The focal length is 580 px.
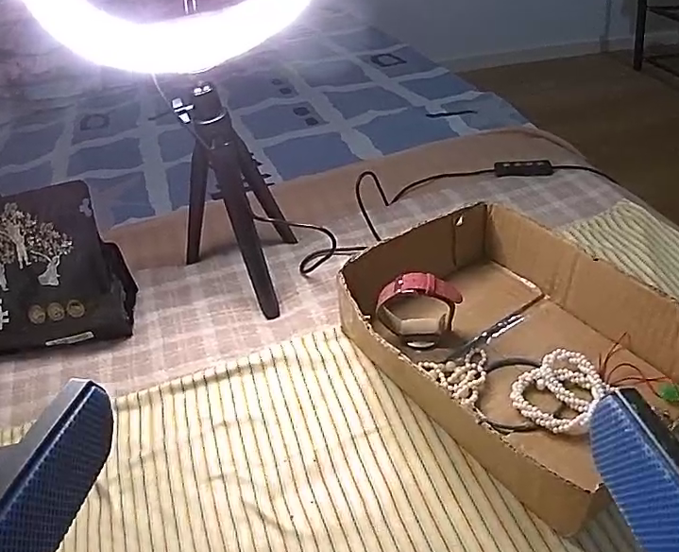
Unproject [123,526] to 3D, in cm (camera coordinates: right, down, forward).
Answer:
(-14.4, 17.1, 34.8)

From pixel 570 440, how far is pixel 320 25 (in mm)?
1271

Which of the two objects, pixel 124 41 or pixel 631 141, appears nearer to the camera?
pixel 124 41

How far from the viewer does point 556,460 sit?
13.87 inches

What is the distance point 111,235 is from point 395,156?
0.36 m

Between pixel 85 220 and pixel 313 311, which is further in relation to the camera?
pixel 313 311

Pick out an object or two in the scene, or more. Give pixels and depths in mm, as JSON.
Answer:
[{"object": "black bag", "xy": [8, 274], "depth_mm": 449}]

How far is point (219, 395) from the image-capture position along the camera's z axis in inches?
17.12

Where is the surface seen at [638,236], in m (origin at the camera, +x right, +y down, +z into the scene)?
(0.300, -0.034, 0.528)

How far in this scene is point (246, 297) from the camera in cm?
53.4

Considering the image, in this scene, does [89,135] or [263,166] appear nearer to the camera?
[263,166]

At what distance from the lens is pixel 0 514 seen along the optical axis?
0.07 meters

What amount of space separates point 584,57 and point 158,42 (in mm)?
2031

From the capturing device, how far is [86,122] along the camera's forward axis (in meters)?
0.98

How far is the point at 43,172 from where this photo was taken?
2.718 feet

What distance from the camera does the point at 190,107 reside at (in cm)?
45.6

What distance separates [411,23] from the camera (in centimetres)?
176.2

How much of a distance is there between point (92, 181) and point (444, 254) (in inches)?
21.24
